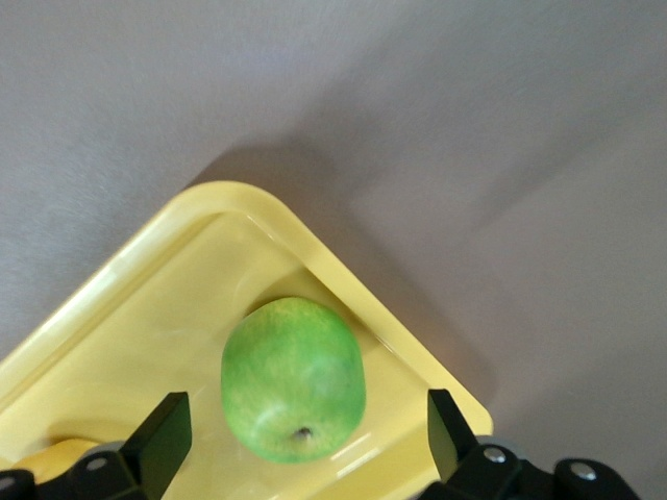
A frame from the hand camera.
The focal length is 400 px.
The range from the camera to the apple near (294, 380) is 18 centimeters.
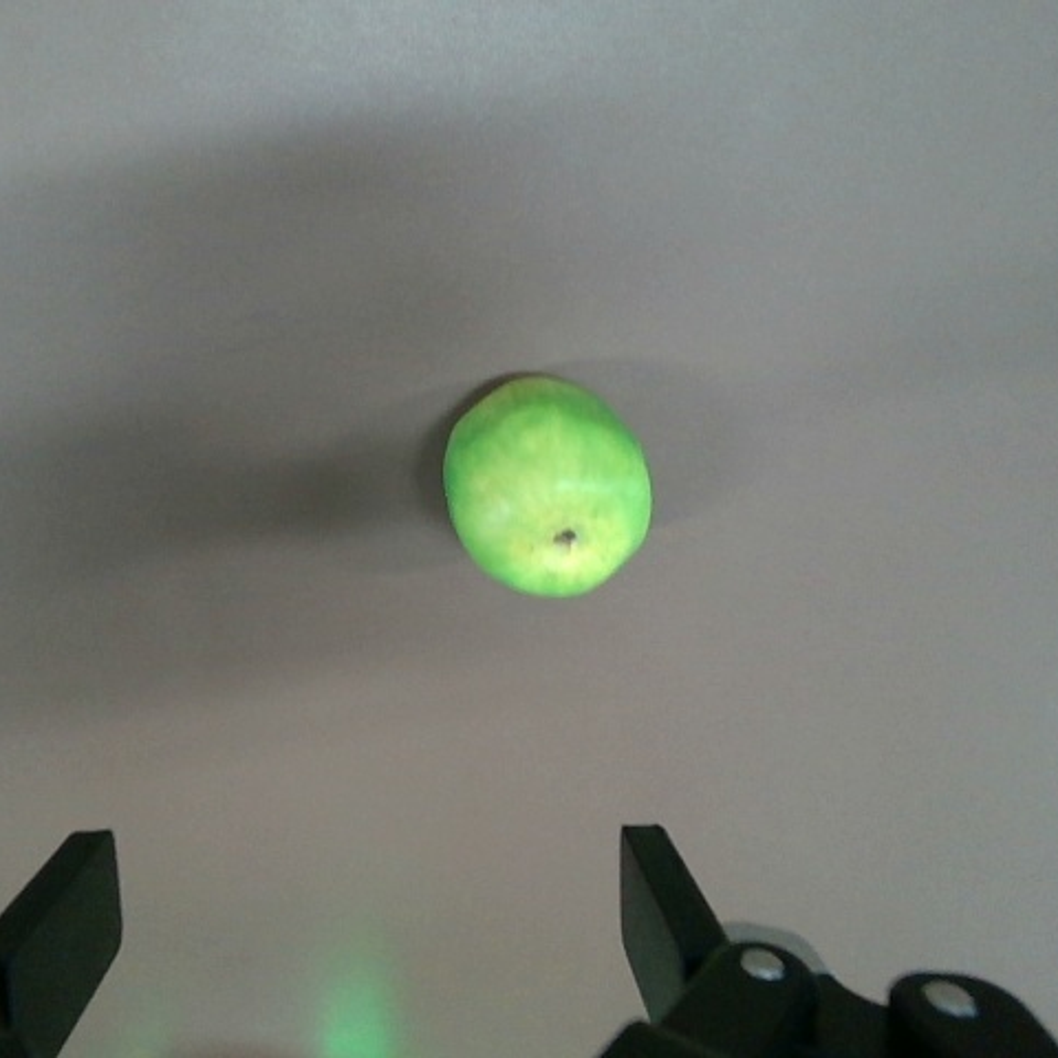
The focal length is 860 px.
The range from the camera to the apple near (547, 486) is 30 centimeters.
